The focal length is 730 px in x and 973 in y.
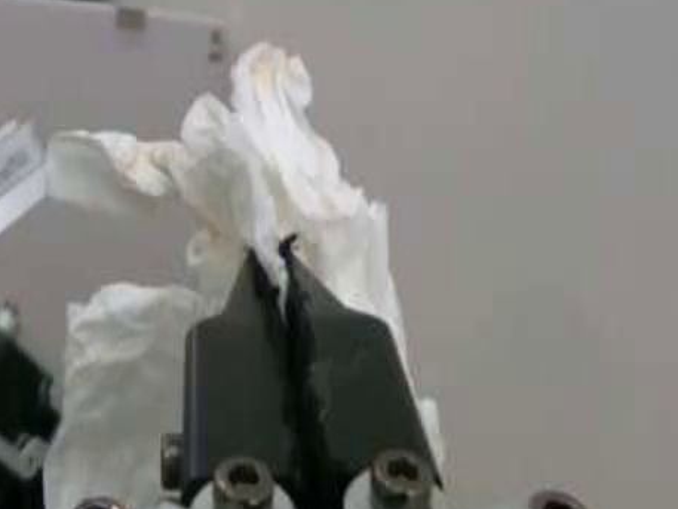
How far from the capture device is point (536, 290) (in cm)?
79.2

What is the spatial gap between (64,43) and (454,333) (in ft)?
1.740

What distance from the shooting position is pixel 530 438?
2.628ft

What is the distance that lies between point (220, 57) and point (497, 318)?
48.6 centimetres

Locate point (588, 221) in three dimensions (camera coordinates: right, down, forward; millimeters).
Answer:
(235, -22, 756)

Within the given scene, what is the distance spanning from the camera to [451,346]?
856 mm

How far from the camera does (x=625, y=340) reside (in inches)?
29.03

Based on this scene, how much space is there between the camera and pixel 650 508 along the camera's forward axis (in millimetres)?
728

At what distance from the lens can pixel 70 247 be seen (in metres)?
0.930

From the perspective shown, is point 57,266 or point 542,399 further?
point 57,266

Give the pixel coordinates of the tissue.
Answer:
(269, 169)

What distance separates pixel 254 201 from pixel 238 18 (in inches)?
37.86

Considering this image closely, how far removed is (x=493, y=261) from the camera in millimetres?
821

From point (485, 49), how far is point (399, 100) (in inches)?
4.44

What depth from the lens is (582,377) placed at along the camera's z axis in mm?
766

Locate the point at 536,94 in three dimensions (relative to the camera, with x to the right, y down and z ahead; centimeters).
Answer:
(19.3, -12.0, 78.6)
